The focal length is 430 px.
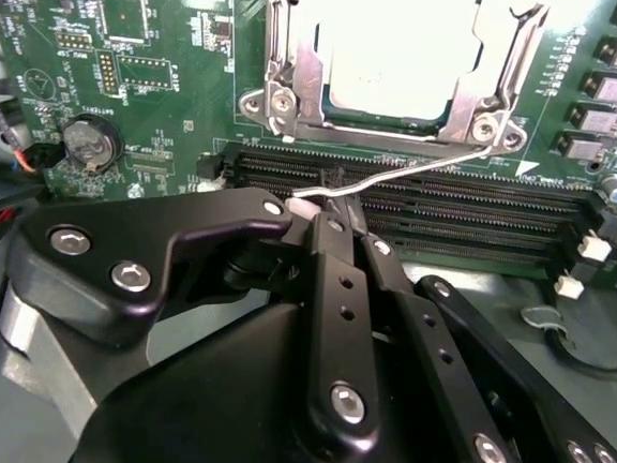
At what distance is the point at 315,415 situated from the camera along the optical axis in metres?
0.060

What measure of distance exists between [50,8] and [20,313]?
0.402 feet

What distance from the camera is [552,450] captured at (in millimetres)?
78

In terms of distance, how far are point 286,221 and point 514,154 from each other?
9.4cm

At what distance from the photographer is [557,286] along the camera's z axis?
167mm

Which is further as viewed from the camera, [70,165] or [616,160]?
[70,165]

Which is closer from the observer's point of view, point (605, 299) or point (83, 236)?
point (83, 236)

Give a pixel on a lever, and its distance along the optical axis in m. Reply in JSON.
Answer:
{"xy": [395, 174], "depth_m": 0.161}

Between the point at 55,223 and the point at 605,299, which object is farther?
the point at 605,299

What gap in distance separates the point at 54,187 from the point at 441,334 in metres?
0.181

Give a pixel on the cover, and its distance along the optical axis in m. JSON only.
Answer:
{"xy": [299, 78], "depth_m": 0.139}

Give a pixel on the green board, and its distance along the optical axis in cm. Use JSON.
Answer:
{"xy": [163, 30], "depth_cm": 14.2}

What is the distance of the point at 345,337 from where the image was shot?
7.7 centimetres

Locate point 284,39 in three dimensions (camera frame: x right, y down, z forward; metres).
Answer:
(-0.008, -0.061, 0.133)

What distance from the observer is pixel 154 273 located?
74 millimetres

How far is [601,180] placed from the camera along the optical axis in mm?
156

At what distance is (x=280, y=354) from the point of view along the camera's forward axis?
0.076 m

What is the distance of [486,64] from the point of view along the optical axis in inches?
5.12

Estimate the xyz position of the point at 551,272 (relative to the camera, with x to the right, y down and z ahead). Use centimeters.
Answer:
(9.8, 1.7, 17.2)

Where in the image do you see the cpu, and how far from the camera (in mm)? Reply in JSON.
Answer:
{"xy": [403, 41], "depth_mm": 128}

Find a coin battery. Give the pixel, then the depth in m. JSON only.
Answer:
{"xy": [90, 143], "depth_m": 0.166}

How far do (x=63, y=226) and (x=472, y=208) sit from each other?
0.464 ft
